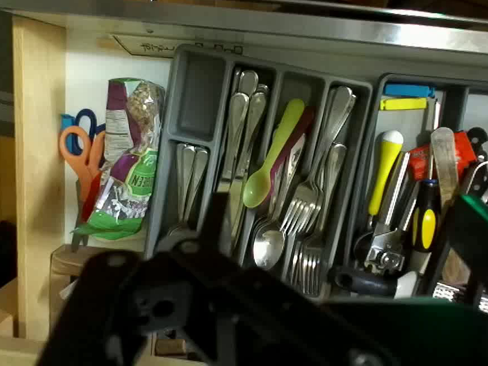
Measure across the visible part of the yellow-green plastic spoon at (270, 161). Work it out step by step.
Actual span ≈ 15.9 cm
Opposite edges: (248, 206), (301, 100)
Span in pixels = √((301 − 248)² + (206 − 100)²) = 119 px
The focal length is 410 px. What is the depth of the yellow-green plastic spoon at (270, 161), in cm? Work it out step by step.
Distance from the camera = focal length × actual span / span in pixels = 410 × 15.9 / 119 = 54.8 cm
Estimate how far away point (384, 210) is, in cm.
54.3
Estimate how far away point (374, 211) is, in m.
0.55
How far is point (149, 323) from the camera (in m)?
0.11
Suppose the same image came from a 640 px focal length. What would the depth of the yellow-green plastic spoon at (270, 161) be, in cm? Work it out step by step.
Distance from the camera = focal length × actual span / span in pixels = 640 × 15.9 / 119 = 85.5 cm
